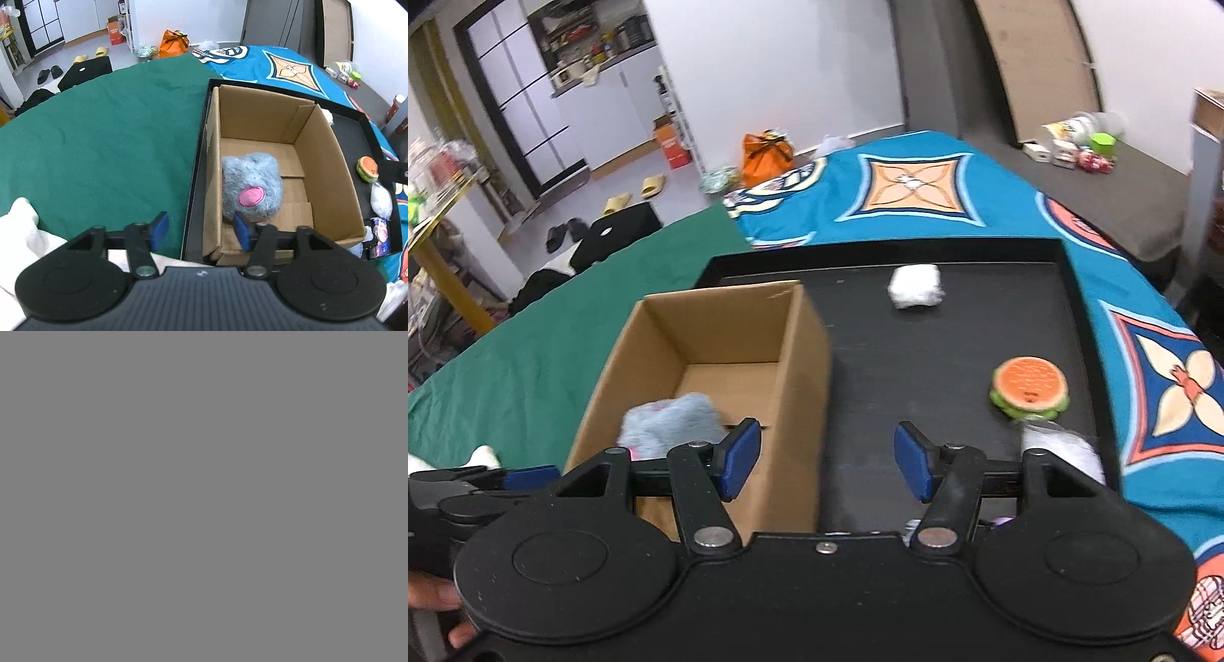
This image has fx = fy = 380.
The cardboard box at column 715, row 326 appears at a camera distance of thirty-one centimetres.
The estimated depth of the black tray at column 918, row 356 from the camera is thirty-two centimetres.
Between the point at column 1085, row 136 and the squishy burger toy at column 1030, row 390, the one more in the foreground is the squishy burger toy at column 1030, row 390.
